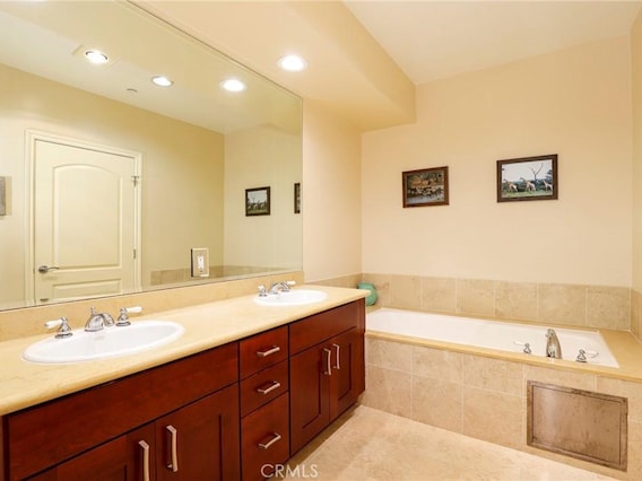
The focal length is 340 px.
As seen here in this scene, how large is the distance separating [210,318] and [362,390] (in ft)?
4.28

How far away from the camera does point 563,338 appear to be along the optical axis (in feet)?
7.73

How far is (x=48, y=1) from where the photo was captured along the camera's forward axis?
137cm

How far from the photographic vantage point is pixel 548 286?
256cm

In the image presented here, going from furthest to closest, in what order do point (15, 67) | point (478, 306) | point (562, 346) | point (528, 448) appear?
1. point (478, 306)
2. point (562, 346)
3. point (528, 448)
4. point (15, 67)

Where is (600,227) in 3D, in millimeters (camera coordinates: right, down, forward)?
(1969, -92, 2389)

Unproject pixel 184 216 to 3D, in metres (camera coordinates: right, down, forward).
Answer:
(-0.79, -0.14, 1.95)

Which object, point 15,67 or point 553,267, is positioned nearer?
point 15,67

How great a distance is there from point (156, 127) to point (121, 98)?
0.68 ft

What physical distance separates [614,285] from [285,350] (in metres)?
2.35

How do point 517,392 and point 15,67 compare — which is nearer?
point 15,67

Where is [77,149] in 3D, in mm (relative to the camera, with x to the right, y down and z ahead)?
(-1116, -417, 1542)

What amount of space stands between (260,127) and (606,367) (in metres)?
2.51

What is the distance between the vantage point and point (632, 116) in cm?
227

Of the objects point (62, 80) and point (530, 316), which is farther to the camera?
point (530, 316)

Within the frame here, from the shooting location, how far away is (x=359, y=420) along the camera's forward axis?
226 centimetres

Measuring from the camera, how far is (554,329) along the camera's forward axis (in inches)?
96.5

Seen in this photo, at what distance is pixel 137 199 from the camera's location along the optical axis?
1.74 metres

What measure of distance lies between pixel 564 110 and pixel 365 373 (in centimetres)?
241

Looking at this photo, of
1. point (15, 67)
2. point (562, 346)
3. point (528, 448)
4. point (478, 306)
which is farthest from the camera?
point (478, 306)

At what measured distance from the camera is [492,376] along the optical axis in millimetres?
2001

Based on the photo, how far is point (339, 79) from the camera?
2.22 meters

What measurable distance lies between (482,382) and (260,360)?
4.60ft
